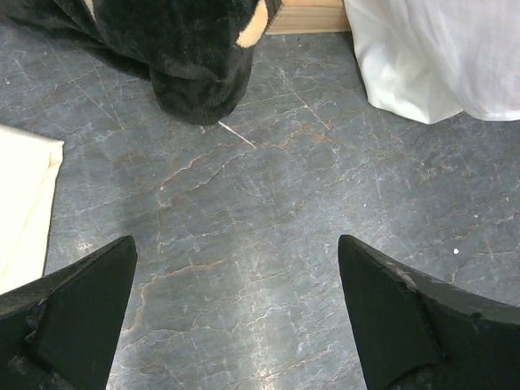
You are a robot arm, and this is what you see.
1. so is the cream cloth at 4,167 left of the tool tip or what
Yes
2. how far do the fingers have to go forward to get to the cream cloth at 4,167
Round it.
About 0.12 metres.
